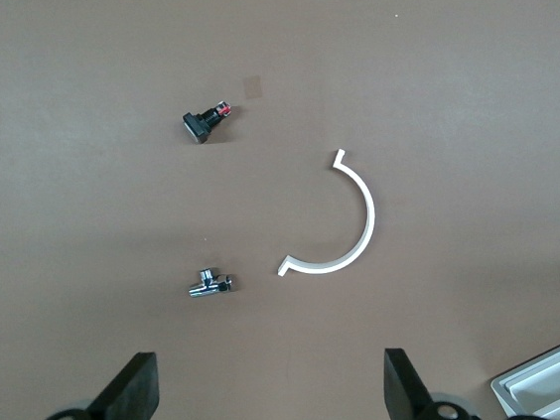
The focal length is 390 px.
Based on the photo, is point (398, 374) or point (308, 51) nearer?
point (398, 374)

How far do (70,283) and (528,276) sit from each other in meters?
0.667

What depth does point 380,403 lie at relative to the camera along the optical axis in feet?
1.870

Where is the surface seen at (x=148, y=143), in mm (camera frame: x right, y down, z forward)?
(-183, -93, 546)

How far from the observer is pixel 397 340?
55.6 cm

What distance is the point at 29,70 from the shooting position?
21.42 inches

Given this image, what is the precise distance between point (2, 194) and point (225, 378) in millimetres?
422

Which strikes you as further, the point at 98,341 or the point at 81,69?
the point at 98,341

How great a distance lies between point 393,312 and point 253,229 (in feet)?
0.775

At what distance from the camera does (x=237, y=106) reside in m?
0.532

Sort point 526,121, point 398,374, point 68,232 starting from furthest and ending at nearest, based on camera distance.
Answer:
1. point 68,232
2. point 526,121
3. point 398,374

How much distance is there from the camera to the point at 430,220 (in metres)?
0.533

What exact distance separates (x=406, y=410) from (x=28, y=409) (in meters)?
0.694

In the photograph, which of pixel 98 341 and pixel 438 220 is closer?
pixel 438 220

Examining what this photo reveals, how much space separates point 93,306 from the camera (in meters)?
0.579

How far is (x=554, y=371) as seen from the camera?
0.522 meters

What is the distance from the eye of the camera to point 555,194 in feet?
1.695

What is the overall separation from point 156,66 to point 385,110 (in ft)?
1.046

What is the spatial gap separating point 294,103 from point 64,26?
0.330 m

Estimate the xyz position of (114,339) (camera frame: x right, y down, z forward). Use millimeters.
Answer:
(-248, 194, 584)

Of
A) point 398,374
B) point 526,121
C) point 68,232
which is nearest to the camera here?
point 398,374

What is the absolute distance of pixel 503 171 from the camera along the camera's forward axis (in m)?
0.518

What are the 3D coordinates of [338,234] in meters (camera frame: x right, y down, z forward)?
(0.083, 0.035, 0.544)
